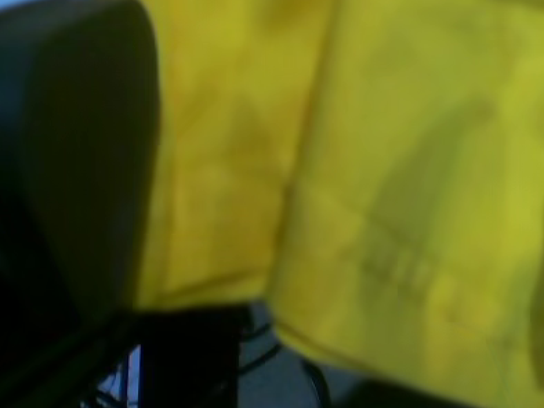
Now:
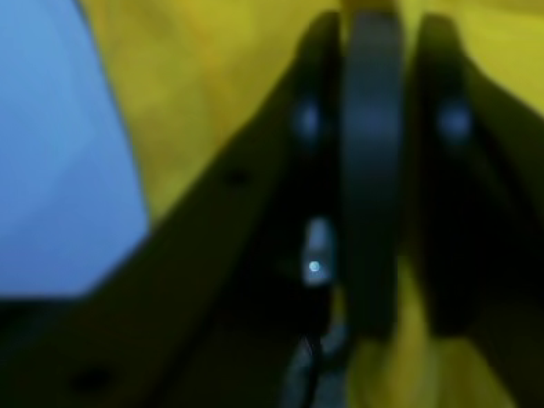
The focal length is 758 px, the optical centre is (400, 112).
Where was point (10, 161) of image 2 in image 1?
hidden
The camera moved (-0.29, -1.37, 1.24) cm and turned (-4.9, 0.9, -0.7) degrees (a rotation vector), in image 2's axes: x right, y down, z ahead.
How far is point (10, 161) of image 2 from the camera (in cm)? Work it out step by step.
Match in image 1: hidden, so can't triangulate
Estimated depth ≈ 11.7 cm
